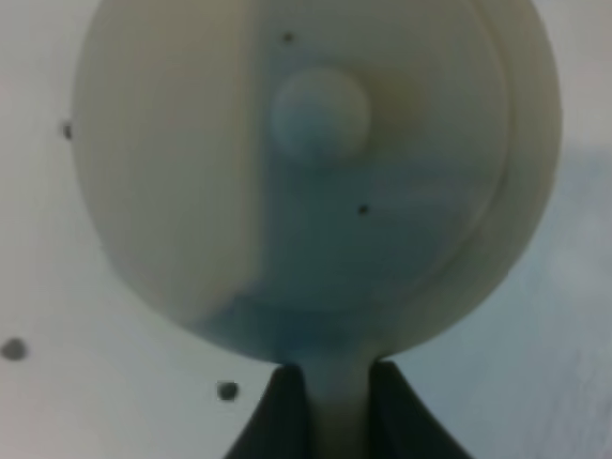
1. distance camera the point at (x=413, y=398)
3.9 in
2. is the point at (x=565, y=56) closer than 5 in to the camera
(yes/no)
No
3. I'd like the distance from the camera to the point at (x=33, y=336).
8.3 in
